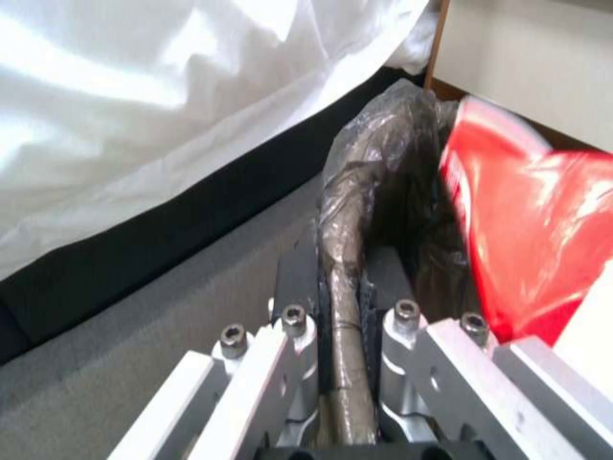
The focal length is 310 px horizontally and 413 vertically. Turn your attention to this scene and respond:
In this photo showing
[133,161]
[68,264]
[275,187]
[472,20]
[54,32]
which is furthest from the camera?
[472,20]

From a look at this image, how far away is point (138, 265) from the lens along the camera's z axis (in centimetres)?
30.5

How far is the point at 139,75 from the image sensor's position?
7.48 inches

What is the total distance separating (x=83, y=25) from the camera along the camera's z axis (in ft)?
0.545

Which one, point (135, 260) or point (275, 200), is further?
point (275, 200)

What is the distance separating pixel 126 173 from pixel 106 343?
0.602ft

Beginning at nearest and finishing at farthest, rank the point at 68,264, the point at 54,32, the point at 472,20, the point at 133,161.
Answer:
the point at 54,32 → the point at 133,161 → the point at 68,264 → the point at 472,20

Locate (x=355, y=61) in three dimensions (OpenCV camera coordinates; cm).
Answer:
(5.3, -13.5, 32.7)

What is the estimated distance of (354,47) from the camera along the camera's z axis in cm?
32.7

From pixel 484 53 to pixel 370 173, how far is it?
20.17 inches

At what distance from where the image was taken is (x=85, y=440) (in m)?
0.316

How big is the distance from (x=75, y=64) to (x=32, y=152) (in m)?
0.041

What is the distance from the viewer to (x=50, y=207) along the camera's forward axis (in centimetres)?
17.9

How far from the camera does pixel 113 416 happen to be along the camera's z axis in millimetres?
330

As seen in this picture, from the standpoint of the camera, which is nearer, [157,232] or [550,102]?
[157,232]

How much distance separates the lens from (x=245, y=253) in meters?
0.384

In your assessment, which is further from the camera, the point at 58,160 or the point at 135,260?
the point at 135,260

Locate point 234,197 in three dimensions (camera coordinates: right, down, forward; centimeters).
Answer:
(-7.8, -2.9, 34.1)

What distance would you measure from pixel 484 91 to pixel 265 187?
421 mm

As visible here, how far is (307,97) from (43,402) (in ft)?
1.084

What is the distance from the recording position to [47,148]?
164 millimetres

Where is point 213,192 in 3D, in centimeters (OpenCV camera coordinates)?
(-9.4, -3.0, 31.7)

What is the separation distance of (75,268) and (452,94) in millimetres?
619
